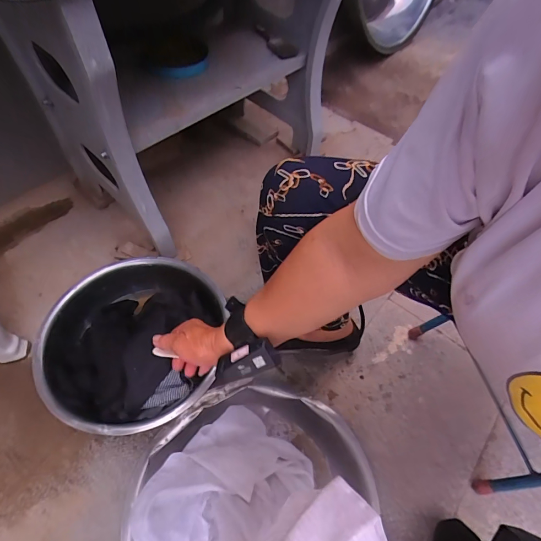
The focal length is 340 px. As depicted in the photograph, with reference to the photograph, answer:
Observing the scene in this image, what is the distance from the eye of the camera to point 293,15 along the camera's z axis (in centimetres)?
76.0

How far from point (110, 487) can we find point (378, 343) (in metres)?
0.580

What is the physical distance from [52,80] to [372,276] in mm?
681

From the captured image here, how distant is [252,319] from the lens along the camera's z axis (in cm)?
38.6

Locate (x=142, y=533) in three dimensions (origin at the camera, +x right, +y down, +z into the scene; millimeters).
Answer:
(-174, 357, 464)

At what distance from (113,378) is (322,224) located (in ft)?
1.595

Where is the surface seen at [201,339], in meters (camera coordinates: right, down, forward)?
(-0.087, 0.086, 0.427)

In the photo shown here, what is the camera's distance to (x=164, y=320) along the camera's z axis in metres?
0.604

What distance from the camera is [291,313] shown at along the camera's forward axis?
1.179 feet

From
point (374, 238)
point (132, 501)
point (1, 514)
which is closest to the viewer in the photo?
point (374, 238)

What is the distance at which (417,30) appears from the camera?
1.400 meters

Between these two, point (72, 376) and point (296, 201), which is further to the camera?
point (72, 376)

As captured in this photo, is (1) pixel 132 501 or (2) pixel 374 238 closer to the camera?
(2) pixel 374 238

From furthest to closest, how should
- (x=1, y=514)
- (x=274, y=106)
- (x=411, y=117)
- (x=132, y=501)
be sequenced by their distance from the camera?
(x=411, y=117) → (x=274, y=106) → (x=1, y=514) → (x=132, y=501)

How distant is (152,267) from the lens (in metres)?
0.731

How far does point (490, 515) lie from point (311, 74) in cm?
97.0

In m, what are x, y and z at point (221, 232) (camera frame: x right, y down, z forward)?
(-0.127, -0.099, 0.879)

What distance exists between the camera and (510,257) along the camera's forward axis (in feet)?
0.701

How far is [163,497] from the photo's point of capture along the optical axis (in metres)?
0.479

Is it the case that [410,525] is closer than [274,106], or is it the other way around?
[410,525]

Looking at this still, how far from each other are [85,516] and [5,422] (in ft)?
0.782

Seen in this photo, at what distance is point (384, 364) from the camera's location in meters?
0.727

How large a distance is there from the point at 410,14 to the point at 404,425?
1531 millimetres
